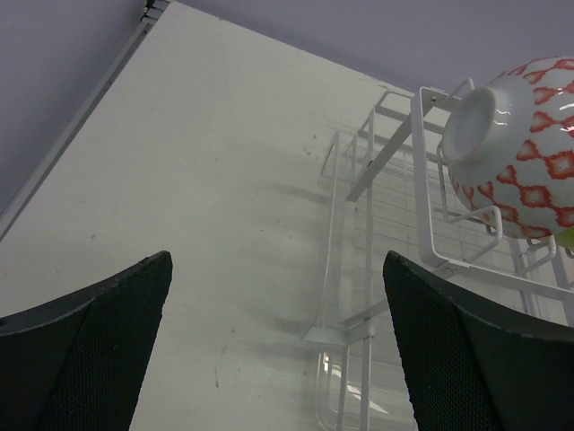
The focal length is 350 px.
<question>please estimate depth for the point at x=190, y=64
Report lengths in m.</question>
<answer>Roughly 0.567 m.</answer>
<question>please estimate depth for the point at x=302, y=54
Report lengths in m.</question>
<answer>Roughly 0.654 m.</answer>
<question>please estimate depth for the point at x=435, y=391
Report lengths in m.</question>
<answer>Roughly 0.098 m.</answer>
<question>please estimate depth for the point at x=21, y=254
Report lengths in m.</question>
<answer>Roughly 0.372 m.</answer>
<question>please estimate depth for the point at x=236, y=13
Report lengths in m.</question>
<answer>Roughly 0.643 m.</answer>
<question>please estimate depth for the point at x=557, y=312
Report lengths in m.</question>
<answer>Roughly 0.528 m.</answer>
